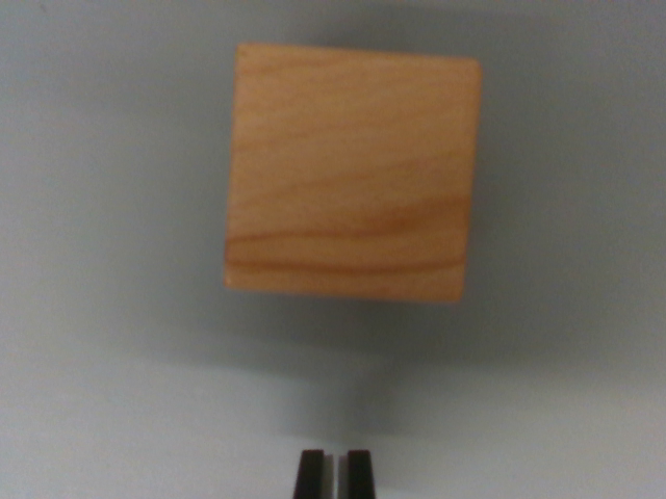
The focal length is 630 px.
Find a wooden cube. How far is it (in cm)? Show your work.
Position in the image: (352, 172)
Endpoints: (343, 295), (359, 51)
Span in the image = √((359 - 343)² + (295 - 51)²) = 245 px
Physical span ≈ 4.3 cm
Distance from the camera = focal length × physical span / span in the image = 630 × 4.3 / 245 = 11.1 cm
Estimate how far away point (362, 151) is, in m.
0.114
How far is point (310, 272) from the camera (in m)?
0.115
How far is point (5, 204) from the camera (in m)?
0.154
